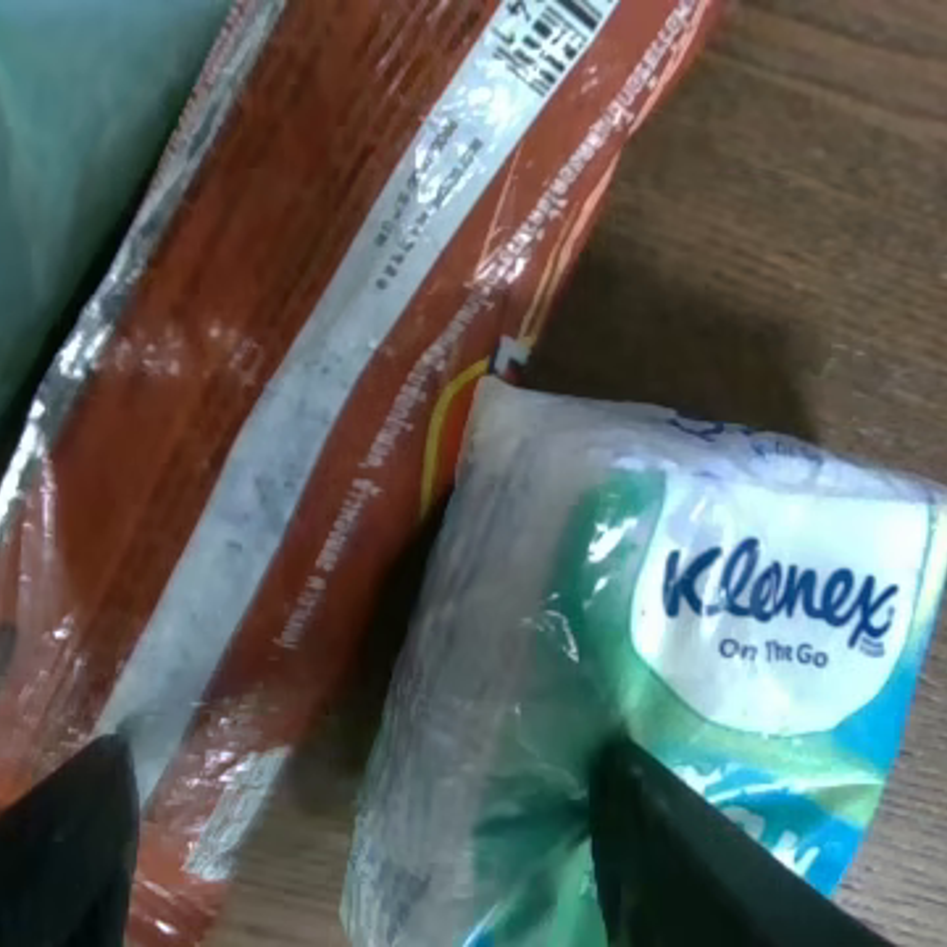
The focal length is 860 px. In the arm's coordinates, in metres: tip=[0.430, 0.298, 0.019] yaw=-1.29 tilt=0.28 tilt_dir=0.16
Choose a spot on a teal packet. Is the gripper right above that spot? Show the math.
Teal packet: pixel (687, 574)
Where the gripper would land: (354, 692)
Error right in the image ≈ 0.032 m
Error up in the image ≈ 0.026 m
Image right, in the arm's axes = (cos(yaw), sin(yaw)) = (cos(-1.29), sin(-1.29)) = (0.277, -0.961)
Image up, in the arm's axes = (-sin(yaw), cos(yaw)) = (0.961, 0.277)
Move = error right × image right + error up × image up = 0.032 × (0.277, -0.961) + 0.026 × (0.961, 0.277) = (0.034, -0.024) m
Goal = tip + move = (0.430, 0.298) + (0.034, -0.024) = (0.464, 0.274) m
Length of the move = √(0.034² + (-0.024)²) = 0.042 m
Lined up (within 0.02 m)? 0.042 ≥ 0.02, so no
